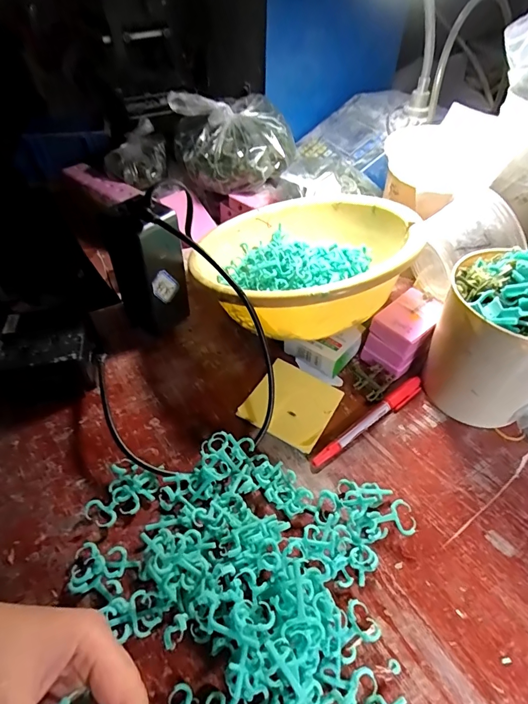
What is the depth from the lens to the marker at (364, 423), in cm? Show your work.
Edge pixels: (313, 469), (420, 379)
Real span across the line of sight ≈ 12.6 cm
Apparent span = sqrt((420 - 313)^2 + (469 - 379)^2) = 140 px
Focal length ≈ 390 px
Distance from the camera = focal length * real span / apparent span = 390 * 12.6 / 140 = 35.1 cm
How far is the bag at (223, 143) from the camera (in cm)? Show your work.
Edge pixels: (175, 144), (295, 144)
Real span across the line of sight ≈ 15.8 cm
Apparent span = 295 - 175 = 120 px
Distance from the camera = focal length * real span / apparent span = 390 * 15.8 / 120 = 51.4 cm
